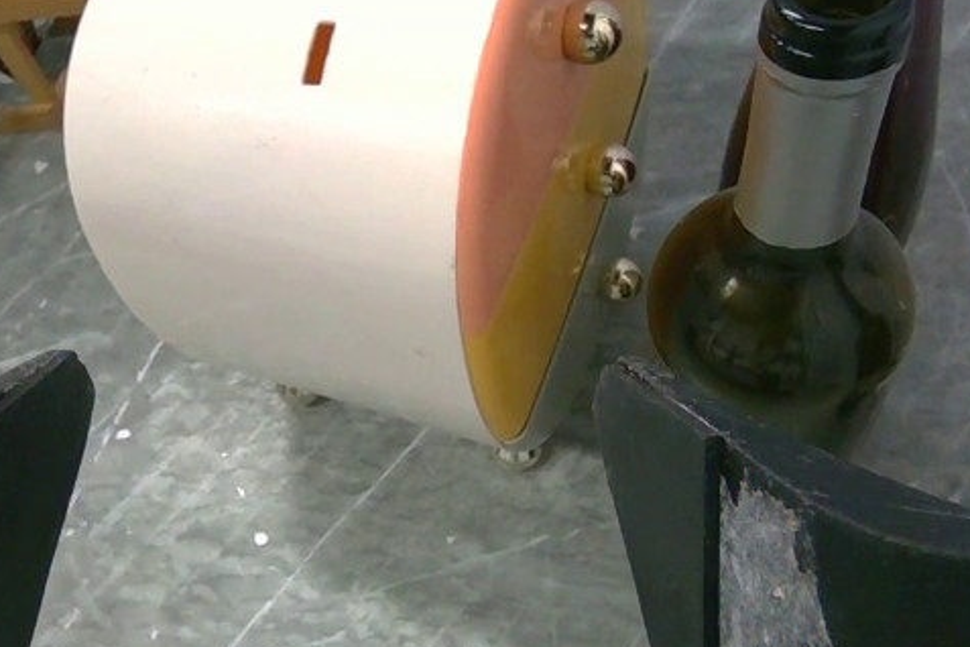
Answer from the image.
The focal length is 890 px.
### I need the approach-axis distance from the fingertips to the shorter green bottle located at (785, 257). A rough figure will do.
Approximately 0.07 meters.

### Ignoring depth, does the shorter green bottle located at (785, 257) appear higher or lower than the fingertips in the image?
Higher.

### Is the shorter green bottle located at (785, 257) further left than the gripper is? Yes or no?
No

